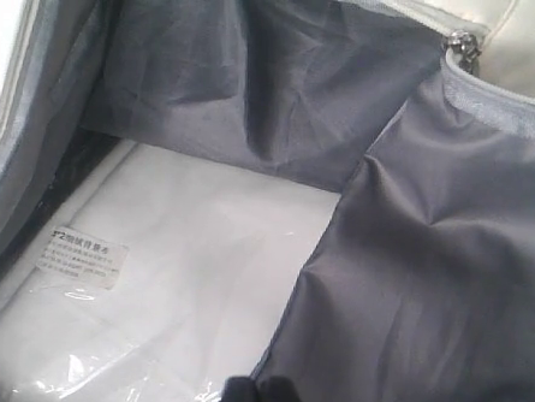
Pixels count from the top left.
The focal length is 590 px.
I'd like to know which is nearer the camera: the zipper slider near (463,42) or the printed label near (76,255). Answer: zipper slider
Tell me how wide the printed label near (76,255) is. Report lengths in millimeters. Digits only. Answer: 29
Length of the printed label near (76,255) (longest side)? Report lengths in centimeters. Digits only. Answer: 4.7
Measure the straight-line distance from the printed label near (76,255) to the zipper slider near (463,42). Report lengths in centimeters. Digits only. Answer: 24.5
